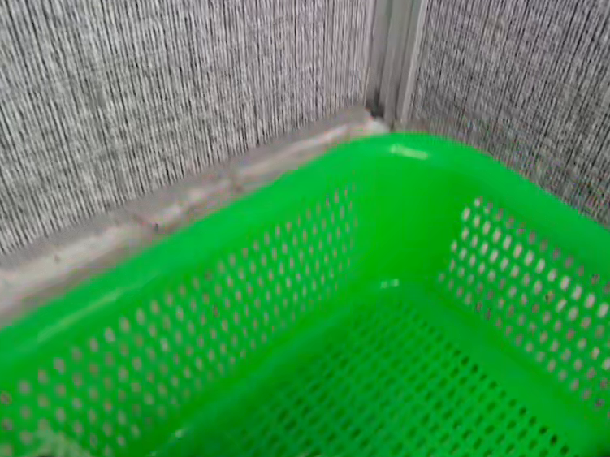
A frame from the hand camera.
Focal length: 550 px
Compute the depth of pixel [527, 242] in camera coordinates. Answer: 0.293 metres.
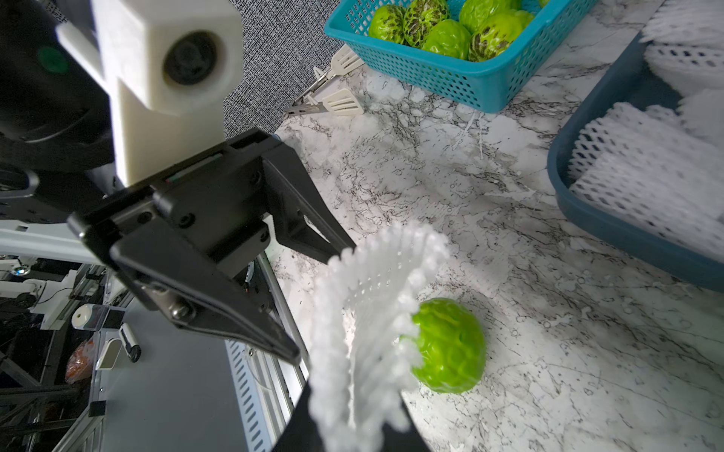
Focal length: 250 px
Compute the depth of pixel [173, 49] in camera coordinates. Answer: 0.066 metres.
